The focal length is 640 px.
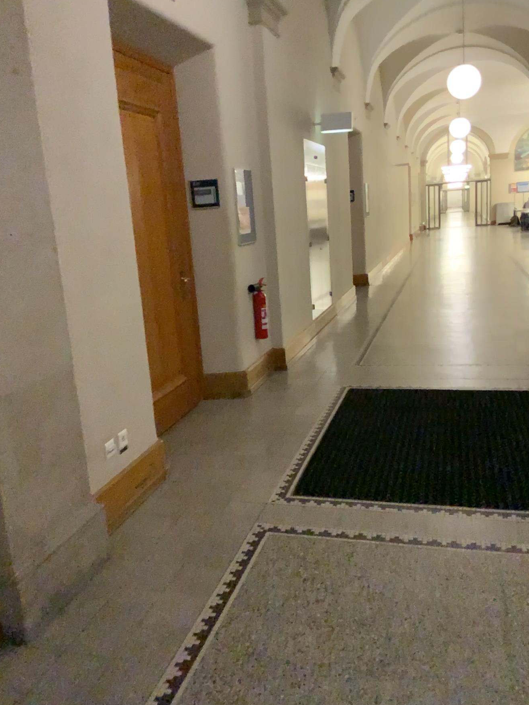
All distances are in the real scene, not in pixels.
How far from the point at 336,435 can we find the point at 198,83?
9.04 ft

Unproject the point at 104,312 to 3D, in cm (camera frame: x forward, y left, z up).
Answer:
(311, 78, 20)

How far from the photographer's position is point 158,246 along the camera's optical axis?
434 cm

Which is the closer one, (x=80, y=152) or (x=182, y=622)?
(x=182, y=622)

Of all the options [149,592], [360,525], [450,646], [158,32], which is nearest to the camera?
[450,646]

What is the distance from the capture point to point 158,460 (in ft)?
12.2

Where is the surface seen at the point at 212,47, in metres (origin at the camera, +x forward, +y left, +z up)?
(4.65, 0.38, 2.25)

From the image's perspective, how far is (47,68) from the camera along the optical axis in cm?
250

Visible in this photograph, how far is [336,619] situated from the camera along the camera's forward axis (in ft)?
7.64

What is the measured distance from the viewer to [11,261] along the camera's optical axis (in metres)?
2.29

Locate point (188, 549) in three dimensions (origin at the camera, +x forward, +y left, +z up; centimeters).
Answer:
(288, 34, -89)

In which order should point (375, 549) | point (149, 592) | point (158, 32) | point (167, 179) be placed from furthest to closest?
point (167, 179) → point (158, 32) → point (375, 549) → point (149, 592)

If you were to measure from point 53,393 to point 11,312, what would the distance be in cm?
40

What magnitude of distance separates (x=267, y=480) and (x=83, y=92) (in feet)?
7.19

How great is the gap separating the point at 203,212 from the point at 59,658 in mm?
3463

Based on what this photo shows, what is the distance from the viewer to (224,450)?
4061mm

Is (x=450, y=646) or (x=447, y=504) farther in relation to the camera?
(x=447, y=504)

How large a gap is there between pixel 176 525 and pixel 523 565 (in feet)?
5.14

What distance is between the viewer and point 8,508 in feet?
7.51

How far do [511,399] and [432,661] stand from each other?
286 centimetres

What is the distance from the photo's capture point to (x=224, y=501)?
3.34m

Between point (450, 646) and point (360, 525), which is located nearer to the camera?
point (450, 646)

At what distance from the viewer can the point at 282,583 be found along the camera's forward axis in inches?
101
